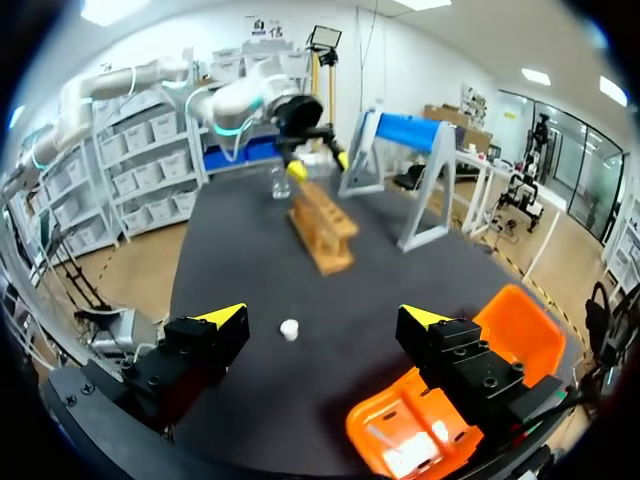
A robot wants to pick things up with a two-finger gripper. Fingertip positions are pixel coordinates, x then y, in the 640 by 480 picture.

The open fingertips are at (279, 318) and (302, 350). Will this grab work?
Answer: Yes

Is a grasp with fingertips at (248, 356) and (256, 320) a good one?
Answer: No

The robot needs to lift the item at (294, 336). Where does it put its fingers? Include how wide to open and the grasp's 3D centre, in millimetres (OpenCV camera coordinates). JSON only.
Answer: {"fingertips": [[276, 337], [306, 329]], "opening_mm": 45, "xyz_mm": [-47, 143, 276]}

